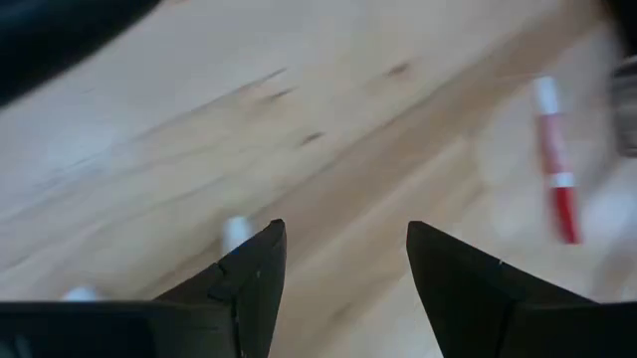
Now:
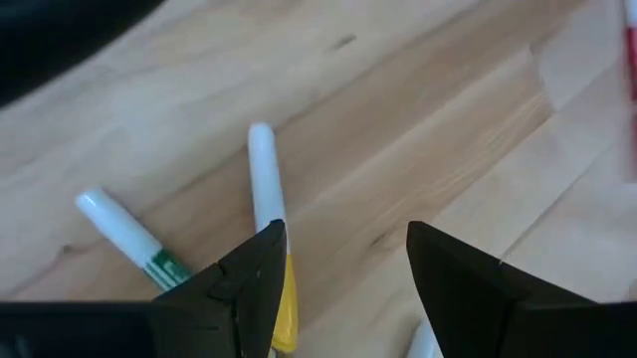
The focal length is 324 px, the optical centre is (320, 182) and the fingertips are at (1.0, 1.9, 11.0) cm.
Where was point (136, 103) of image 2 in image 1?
[124, 200]
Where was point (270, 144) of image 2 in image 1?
[244, 230]
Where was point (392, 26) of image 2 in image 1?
[354, 122]
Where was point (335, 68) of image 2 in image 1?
[305, 160]
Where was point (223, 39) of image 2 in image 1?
[207, 139]
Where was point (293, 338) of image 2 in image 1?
out of view
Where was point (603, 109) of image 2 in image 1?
[526, 186]
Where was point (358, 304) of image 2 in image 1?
out of view
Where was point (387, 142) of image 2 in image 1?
[350, 223]
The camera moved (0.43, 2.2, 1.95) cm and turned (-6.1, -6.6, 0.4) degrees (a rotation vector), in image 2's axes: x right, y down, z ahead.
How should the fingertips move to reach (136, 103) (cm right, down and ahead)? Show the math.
Same point in image 1: (124, 200)
Lens distortion: small
Corrected for the turn = (124, 200) rotated by (6.1, 6.6, -0.4) degrees = (172, 167)
Parallax in y = 167 - 103 = 64 px
Pixels from centre = 167 - 182 = -15 px
Depth = (focal length * move down - pixels from centre * move ahead) / parallax = (324 * 2.2 - (-15) * 1.95) / 64 = (712.8 - (-29.25)) / 64 = 742.05 / 64 = 11.6 cm
Right of the camera = (x - centre x) * depth / focal length = (136 - 320) * 11.6 / 324 = -6.6 cm
Down from the camera = (y - centre y) * depth / focal length = (103 - 182) * 11.6 / 324 = -2.8 cm
From the fingertips = (right, down, depth) - fingertips = (-6.6, -2.8, 11.6) - (1.0, 1.9, 11.0) = (-7.6, -4.7, 0.6) cm
Would the fingertips close on that exact spot? no
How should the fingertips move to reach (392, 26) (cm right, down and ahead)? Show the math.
Same point in image 1: (354, 122)
Lens distortion: small
Corrected for the turn = (354, 122) rotated by (6.1, 6.6, -0.4) degrees = (393, 84)
Parallax in y = 84 - 26 = 58 px
Pixels from centre = 84 - 182 = -98 px
Depth = (focal length * move down - pixels from centre * move ahead) / parallax = (324 * 2.2 - (-98) * 1.95) / 58 = (712.8 - (-191.1)) / 58 = 903.9 / 58 = 15.6 cm
Right of the camera = (x - centre x) * depth / focal length = (392 - 320) * 15.6 / 324 = 3.5 cm
Down from the camera = (y - centre y) * depth / focal length = (26 - 182) * 15.6 / 324 = -7.5 cm
From the fingertips = (right, down, depth) - fingertips = (3.5, -7.5, 15.6) - (1.0, 1.9, 11.0) = (2.5, -9.4, 4.6) cm
Would the fingertips close on that exact spot? no
